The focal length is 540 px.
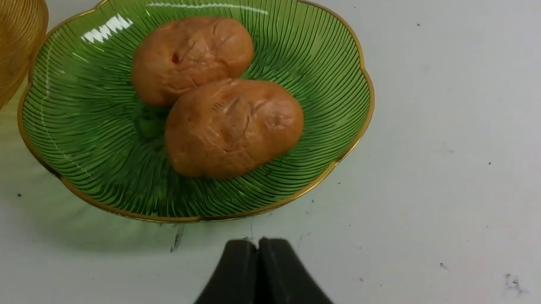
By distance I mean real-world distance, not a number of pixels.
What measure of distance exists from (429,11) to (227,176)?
0.890 feet

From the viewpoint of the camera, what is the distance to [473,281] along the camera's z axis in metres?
0.339

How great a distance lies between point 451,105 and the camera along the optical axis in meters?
0.431

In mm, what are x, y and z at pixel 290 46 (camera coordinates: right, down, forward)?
(17, -89, 451)

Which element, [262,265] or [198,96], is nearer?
[262,265]

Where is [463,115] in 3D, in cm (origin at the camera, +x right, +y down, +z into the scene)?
(14.8, -2.8, 42.4)

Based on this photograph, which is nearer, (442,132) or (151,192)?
(151,192)

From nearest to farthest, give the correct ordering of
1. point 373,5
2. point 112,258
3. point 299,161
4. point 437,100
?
point 112,258, point 299,161, point 437,100, point 373,5

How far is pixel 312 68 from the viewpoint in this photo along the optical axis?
437 millimetres

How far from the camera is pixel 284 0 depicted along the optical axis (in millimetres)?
449

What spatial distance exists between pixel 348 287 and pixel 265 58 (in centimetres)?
20.7

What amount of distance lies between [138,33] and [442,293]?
0.304 metres

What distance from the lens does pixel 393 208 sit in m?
0.370

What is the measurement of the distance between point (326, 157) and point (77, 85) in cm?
19.9

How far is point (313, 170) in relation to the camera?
0.363m

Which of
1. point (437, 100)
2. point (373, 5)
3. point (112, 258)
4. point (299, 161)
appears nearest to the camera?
point (112, 258)

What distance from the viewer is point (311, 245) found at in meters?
0.349

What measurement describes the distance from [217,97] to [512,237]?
0.685 ft

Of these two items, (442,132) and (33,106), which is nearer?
(33,106)

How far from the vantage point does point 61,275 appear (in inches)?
13.02

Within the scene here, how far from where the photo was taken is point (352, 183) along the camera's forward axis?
0.380 metres

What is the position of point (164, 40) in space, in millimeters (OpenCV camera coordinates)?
(-75, -79, 378)

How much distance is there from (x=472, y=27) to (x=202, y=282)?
0.332m
